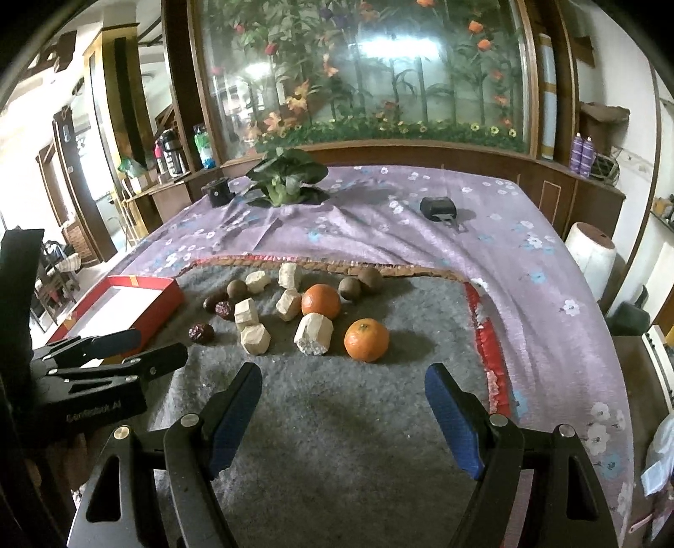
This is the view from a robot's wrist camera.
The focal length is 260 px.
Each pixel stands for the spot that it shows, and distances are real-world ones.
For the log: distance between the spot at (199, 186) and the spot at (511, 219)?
About 1648 mm
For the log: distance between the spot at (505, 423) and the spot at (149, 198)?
About 2500 mm
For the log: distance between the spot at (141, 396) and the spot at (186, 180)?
About 1679 mm
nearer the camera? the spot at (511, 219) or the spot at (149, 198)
The spot at (511, 219)
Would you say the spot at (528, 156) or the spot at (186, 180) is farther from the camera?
The spot at (186, 180)
